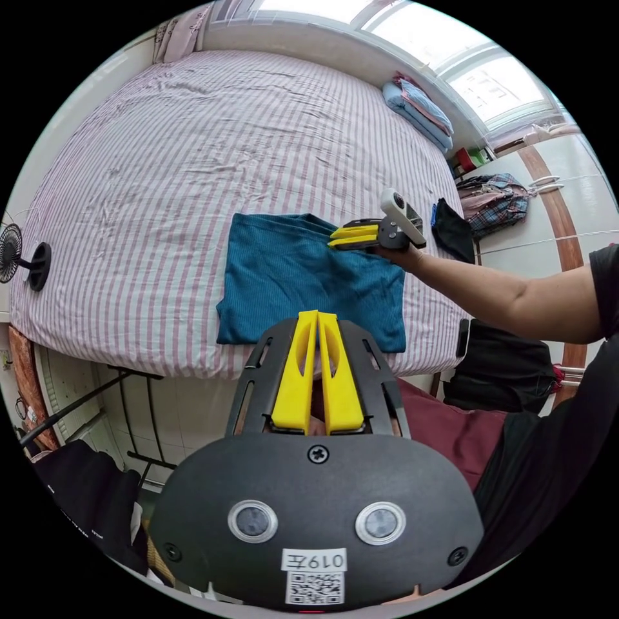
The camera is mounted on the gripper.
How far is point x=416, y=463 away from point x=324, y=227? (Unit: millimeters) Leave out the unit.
553
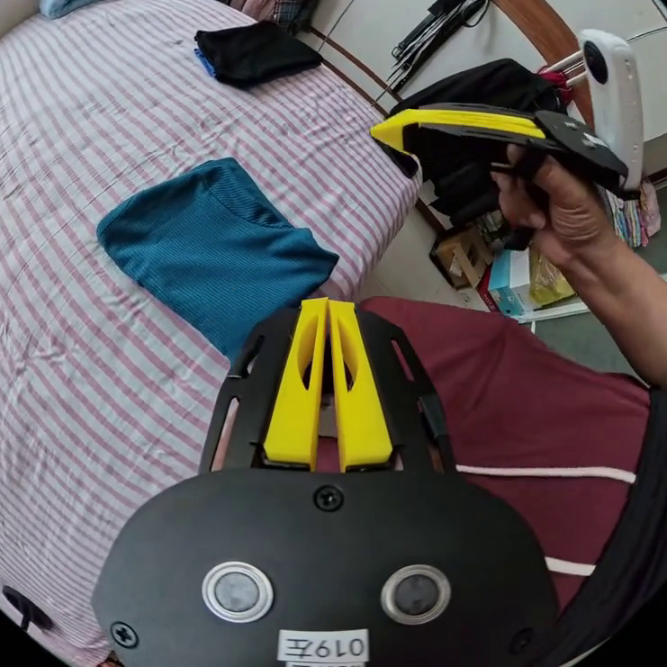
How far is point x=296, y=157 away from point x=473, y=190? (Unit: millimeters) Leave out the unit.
1177
